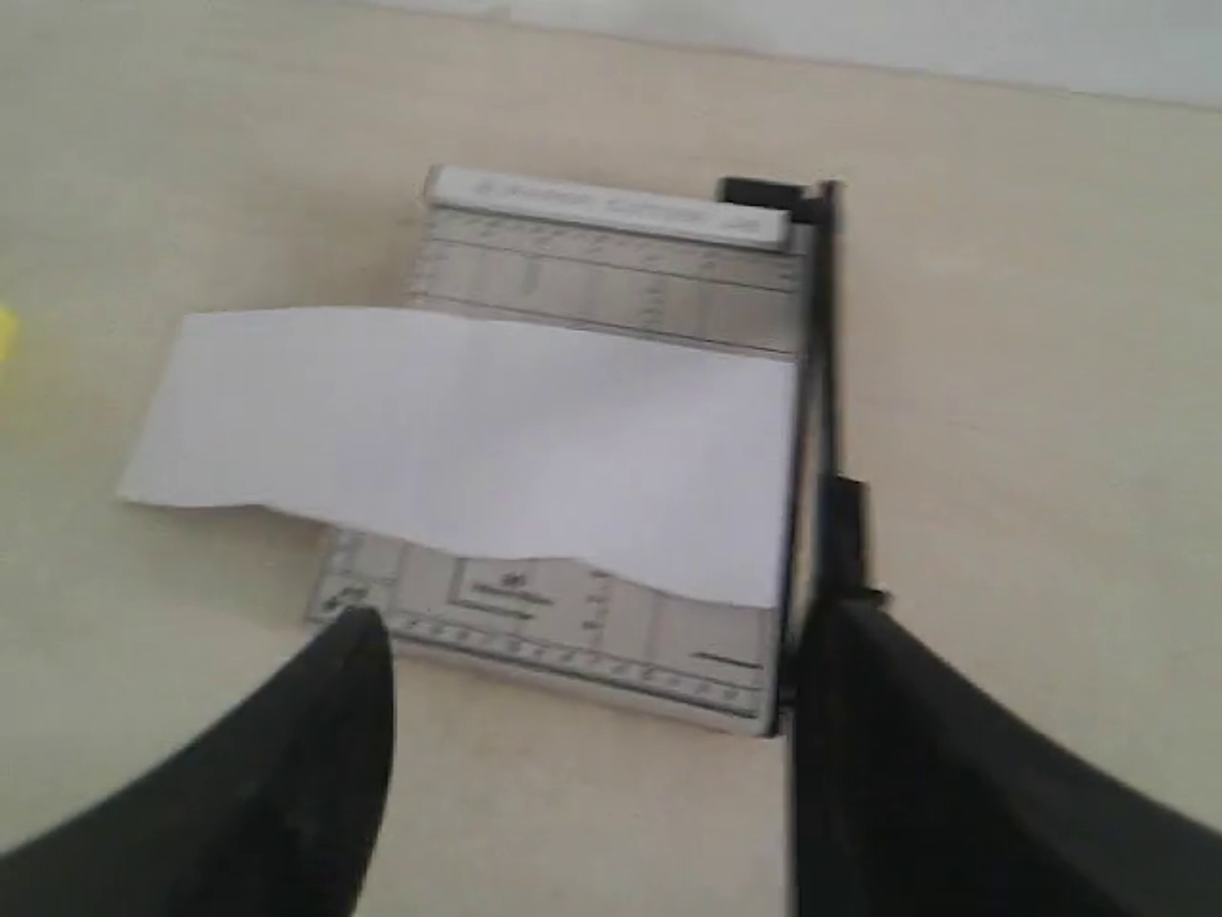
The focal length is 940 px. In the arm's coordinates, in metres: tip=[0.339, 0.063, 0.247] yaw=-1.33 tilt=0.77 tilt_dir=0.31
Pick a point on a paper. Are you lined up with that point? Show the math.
Paper: at (468, 438)
Spot straight below the gripper: (636, 787)
Gap right in the picture ≈ -0.068 m
Gap up in the picture ≈ 0.133 m
Picture right, in the arm's axes = (cos(yaw), sin(yaw)) = (cos(-1.33), sin(-1.33)) = (0.238, -0.971)
Picture up, in the arm's axes = (-sin(yaw), cos(yaw)) = (0.971, 0.238)
Move = gap right * picture right + gap up * picture up = -0.068 * (0.238, -0.971) + 0.133 * (0.971, 0.238) = (0.113, 0.098) m
Target = tip + move = (0.339, 0.063) + (0.113, 0.098) = (0.452, 0.161) m
Length of the move = sqrt(0.113^2 + 0.098^2) = 0.150 m
Lined up (within 0.02 m)? 0.150 >= 0.02, so no
